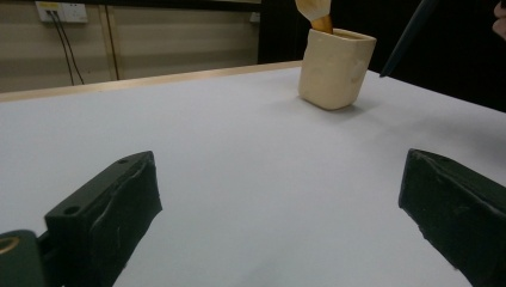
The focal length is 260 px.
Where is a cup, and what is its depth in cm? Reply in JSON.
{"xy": [334, 69], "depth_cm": 37.1}
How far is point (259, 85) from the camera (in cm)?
46.8
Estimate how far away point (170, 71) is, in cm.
155.2
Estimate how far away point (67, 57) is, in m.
1.190
